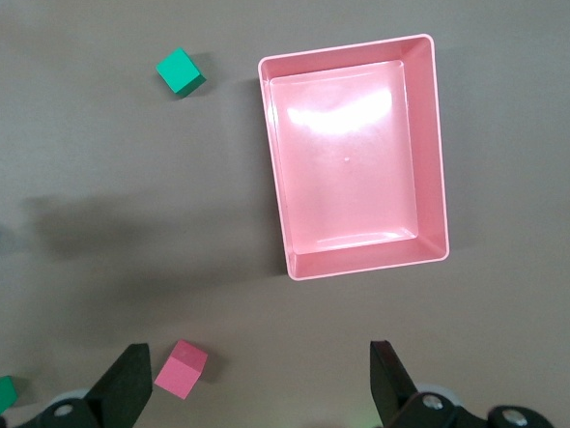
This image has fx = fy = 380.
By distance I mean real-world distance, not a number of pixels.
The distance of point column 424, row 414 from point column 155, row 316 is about 655mm.
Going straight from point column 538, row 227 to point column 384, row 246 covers 277mm.
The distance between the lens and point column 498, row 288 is 667mm.
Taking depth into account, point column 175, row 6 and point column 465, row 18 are 460mm apart.
